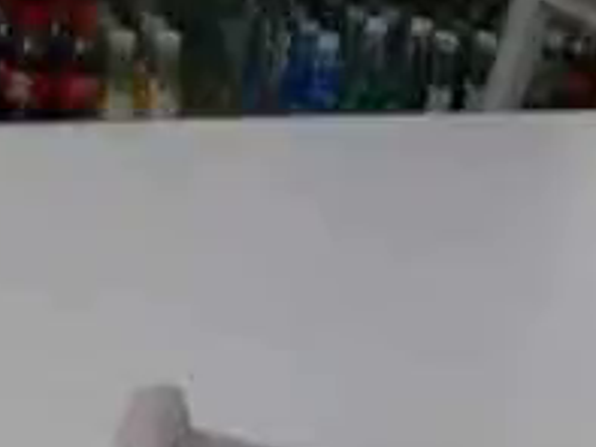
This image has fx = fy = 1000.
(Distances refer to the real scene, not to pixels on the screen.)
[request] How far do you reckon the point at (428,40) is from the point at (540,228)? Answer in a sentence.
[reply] Taking depth into account, the point at (428,40) and the point at (540,228) are 109.1 cm apart.
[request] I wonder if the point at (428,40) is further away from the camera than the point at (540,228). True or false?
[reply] true
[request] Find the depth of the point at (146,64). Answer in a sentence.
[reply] The distance from the camera to the point at (146,64) is 147.0 cm.
